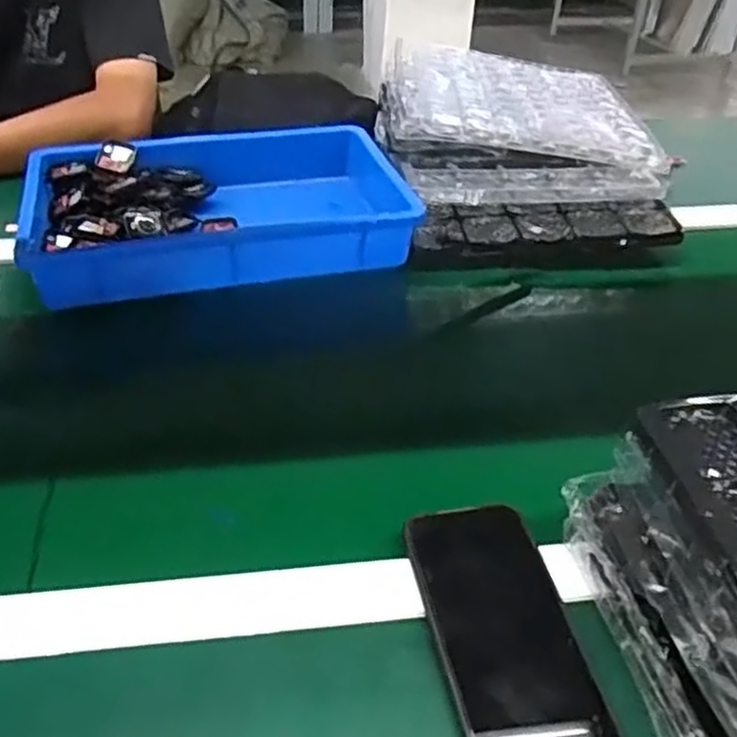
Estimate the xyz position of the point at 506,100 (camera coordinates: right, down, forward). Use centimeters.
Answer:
(14.9, -29.1, 82.3)

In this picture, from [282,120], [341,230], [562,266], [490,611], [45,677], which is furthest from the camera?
[282,120]

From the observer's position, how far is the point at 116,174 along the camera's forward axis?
0.78 metres

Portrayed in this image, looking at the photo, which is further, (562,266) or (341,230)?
(562,266)

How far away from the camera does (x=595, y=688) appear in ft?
1.33

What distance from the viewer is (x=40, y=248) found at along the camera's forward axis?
67.7 centimetres

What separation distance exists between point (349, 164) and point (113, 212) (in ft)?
0.93

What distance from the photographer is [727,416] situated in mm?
424

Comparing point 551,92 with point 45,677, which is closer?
point 45,677

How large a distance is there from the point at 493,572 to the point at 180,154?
0.58m

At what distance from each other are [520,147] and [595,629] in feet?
1.61

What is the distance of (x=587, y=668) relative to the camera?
41.7 centimetres

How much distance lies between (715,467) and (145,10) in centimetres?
89.9

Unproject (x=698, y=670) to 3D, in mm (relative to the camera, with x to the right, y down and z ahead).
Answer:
(156, 143, 367)

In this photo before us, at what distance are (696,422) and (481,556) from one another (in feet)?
0.48

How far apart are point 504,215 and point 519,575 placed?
0.44m

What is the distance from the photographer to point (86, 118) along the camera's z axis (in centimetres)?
92.8

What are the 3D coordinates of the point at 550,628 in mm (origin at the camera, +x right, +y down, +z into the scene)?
(103, 147, 436)

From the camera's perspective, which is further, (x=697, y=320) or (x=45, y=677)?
(x=697, y=320)

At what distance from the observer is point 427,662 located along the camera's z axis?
0.42 m

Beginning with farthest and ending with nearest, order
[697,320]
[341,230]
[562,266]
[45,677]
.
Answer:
[697,320] → [562,266] → [341,230] → [45,677]

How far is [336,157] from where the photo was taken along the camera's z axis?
0.88 meters

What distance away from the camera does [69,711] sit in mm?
388
